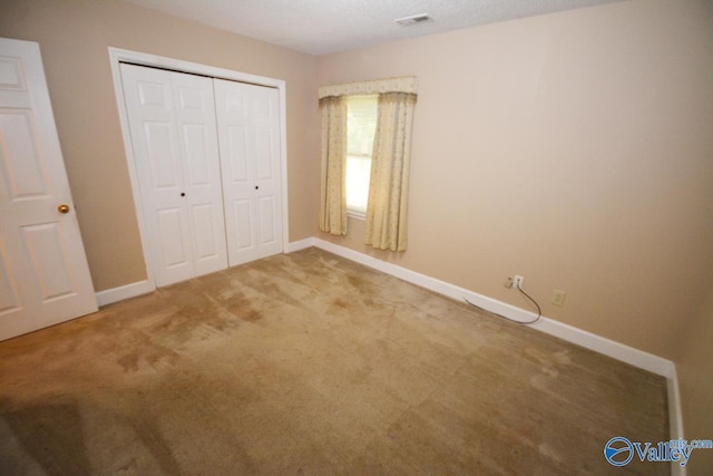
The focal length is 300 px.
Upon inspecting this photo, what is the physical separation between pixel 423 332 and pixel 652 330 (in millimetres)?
1603

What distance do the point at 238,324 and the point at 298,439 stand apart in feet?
3.94

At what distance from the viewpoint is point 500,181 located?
262cm

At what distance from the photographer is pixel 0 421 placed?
1579 mm

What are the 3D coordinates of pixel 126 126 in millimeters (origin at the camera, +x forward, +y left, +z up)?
(2564, 1966, 952)

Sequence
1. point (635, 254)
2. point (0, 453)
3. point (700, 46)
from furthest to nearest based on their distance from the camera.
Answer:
point (635, 254)
point (700, 46)
point (0, 453)

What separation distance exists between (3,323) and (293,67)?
3491 millimetres

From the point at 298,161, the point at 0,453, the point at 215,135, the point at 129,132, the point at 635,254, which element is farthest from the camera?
the point at 298,161

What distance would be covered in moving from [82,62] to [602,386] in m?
4.41

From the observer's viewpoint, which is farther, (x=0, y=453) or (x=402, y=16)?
(x=402, y=16)

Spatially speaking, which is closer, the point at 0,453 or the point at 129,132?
the point at 0,453

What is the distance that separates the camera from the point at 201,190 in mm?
3146

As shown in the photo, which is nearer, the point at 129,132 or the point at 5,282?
the point at 5,282

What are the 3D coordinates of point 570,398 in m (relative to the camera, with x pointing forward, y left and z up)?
(1.91, -1.36, -1.02)

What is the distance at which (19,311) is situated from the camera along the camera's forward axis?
7.26 feet

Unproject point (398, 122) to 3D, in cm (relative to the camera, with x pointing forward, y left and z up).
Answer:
(306, -43, 118)

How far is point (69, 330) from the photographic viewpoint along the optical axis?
7.65ft

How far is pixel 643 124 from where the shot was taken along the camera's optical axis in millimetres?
1982

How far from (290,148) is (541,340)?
11.0 ft

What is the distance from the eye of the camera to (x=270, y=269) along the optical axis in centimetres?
358

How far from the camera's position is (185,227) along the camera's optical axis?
3.11 meters

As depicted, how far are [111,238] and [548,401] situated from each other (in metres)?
3.60

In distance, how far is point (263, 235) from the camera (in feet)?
12.6
